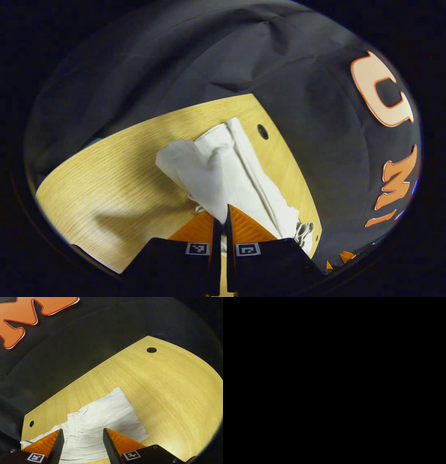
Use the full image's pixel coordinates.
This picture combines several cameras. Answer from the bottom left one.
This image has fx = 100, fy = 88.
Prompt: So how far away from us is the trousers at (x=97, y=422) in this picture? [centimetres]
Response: The trousers at (x=97, y=422) sits 31.0 cm from the camera.

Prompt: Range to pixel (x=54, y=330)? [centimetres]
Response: Pixel (x=54, y=330) sits 33.8 cm from the camera.

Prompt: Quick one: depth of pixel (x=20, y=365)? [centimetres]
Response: In this image, the depth of pixel (x=20, y=365) is roughly 34.2 cm.

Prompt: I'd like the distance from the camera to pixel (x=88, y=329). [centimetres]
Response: The camera sees pixel (x=88, y=329) at a depth of 41.3 cm.

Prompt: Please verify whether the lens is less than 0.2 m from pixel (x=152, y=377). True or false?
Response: False.

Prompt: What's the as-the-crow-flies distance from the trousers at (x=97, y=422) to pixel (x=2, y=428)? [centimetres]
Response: The 3D distance between the trousers at (x=97, y=422) and pixel (x=2, y=428) comes to 86.9 cm.

